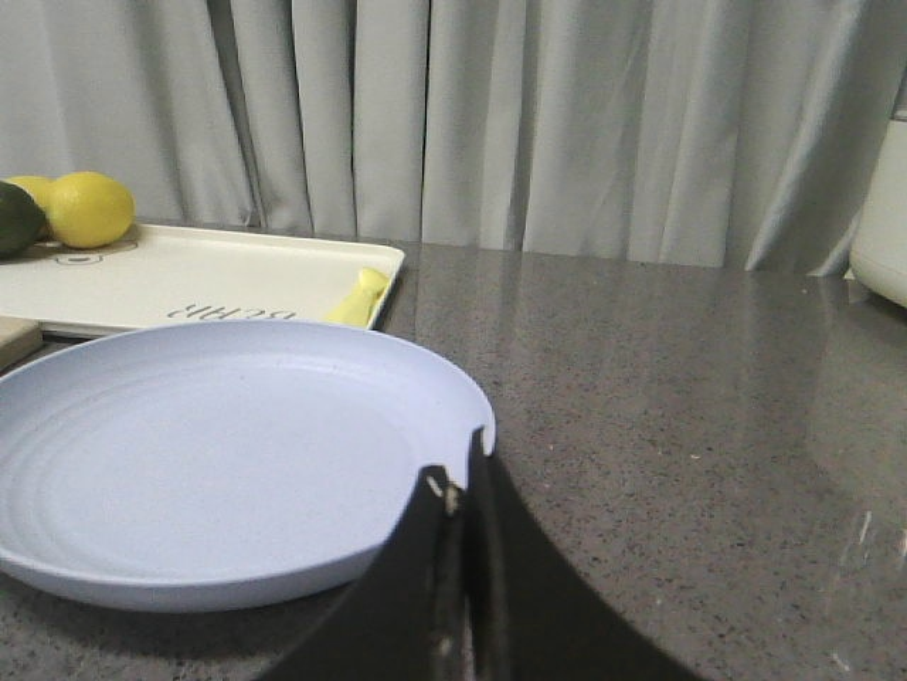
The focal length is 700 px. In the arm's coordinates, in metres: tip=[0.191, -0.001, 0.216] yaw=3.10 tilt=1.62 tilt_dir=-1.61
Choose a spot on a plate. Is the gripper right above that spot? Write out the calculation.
Plate: pixel (200, 467)
Where the gripper would land: below the image
Offset right in the image ≈ -0.115 m
Offset up in the image ≈ 0.179 m
Image right, in the arm's axes = (cos(yaw), sin(yaw)) = (cos(3.10), sin(3.10)) = (-0.999, 0.042)
Image up, in the arm's axes = (-sin(yaw), cos(yaw)) = (-0.042, -0.999)
Move = offset right × image right + offset up × image up = -0.115 × (-0.999, 0.042) + 0.179 × (-0.042, -0.999) = (0.107, -0.184) m
Target = tip + move = (0.191, -0.001) + (0.107, -0.184) = (0.298, -0.185) m
Distance to move = √(0.107² + (-0.184)²) = 0.213 m
Lined up (within 0.02 m)? 0.213 ≥ 0.02, so no
